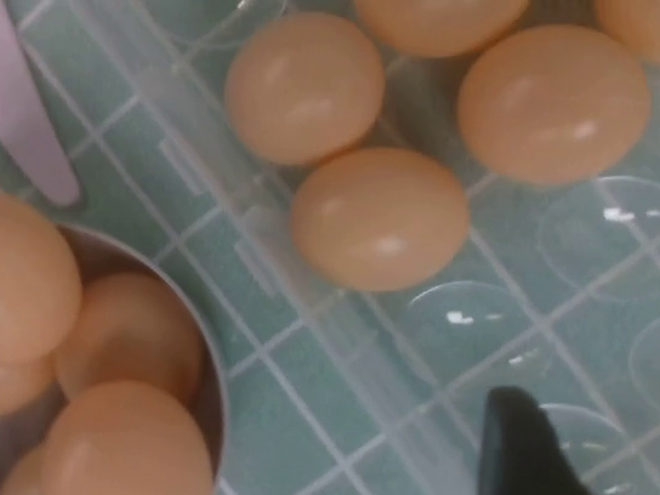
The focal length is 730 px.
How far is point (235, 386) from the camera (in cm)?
26.0
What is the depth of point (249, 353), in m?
0.26
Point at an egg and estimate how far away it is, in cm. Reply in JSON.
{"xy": [305, 85], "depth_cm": 20.7}
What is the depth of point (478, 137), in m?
0.21
